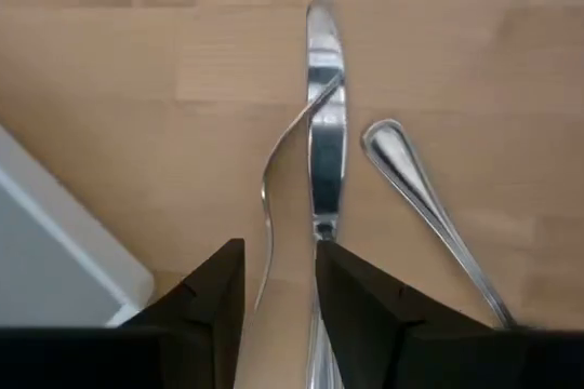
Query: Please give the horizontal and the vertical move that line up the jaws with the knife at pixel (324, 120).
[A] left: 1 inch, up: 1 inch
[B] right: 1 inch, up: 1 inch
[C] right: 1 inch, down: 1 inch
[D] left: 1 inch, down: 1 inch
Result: B
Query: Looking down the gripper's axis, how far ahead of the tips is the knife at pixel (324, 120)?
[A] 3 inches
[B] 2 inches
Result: A
